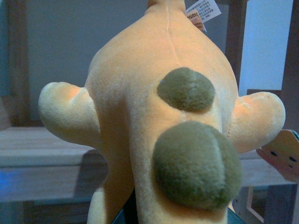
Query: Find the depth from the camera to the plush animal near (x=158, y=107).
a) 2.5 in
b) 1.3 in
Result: a) 2.5 in
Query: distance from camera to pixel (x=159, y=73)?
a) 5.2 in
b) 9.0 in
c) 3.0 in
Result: c) 3.0 in
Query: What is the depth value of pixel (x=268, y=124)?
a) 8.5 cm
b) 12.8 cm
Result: b) 12.8 cm
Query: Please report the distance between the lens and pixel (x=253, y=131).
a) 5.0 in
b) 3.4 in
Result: a) 5.0 in
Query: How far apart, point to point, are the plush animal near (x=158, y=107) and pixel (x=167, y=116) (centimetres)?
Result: 0.5 cm
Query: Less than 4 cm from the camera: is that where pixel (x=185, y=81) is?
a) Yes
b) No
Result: b) No
